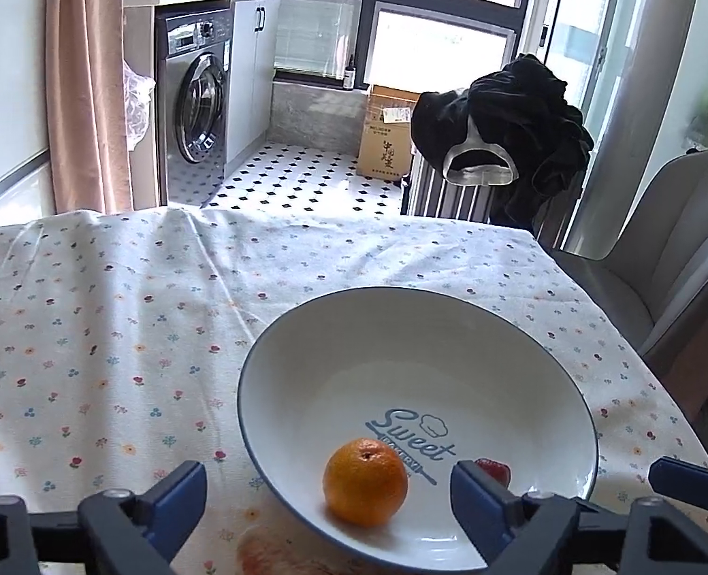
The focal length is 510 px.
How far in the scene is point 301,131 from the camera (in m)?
2.800

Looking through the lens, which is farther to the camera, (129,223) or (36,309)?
(129,223)

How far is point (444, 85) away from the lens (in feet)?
8.660

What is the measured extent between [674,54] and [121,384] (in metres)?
1.299

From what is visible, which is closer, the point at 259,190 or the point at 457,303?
the point at 457,303

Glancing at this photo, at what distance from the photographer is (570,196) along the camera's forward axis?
1224mm

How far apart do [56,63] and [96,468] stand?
3.468ft

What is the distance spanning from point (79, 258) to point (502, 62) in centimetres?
265.5

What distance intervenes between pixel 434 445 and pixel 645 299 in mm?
1029

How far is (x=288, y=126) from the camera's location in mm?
2781

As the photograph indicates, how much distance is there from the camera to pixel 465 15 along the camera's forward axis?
237.0cm

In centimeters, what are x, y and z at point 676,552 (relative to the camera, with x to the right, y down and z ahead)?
(6.0, 4.6, 6.9)

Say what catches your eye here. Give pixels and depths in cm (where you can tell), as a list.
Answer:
- grey chair [697,236]: 93.2 cm
- white plate [337,338]: 32.4 cm
- small red fruit [493,467]
- orange [364,490]: 22.1 cm

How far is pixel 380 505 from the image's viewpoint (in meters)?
0.222

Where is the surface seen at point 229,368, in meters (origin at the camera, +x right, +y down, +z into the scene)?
(-0.080, 0.051, 0.316)

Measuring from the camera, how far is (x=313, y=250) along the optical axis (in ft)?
1.502

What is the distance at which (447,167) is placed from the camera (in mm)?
1199

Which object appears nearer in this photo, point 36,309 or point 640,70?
point 36,309
